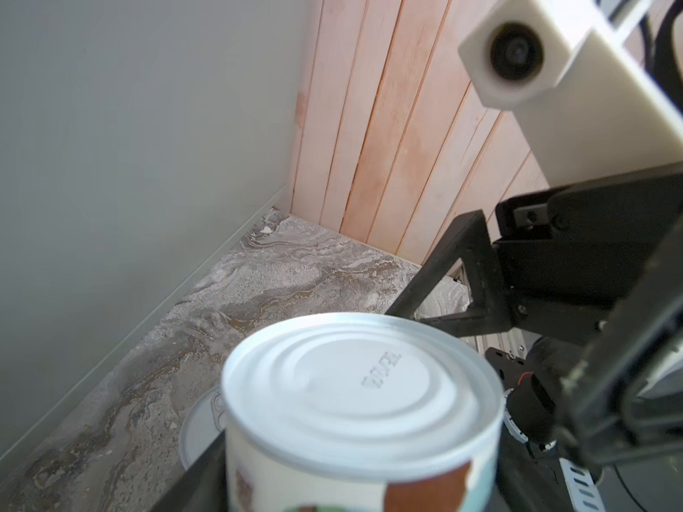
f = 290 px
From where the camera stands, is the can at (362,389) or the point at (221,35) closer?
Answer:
the can at (362,389)
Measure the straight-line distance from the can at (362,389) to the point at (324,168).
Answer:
56.3 centimetres
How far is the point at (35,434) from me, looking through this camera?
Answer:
23.4 centimetres
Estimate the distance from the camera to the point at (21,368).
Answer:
20.8 centimetres
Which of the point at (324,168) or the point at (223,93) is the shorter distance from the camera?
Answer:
the point at (223,93)
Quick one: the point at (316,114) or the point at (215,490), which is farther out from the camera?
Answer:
the point at (316,114)
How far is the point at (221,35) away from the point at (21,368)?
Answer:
30.4 centimetres
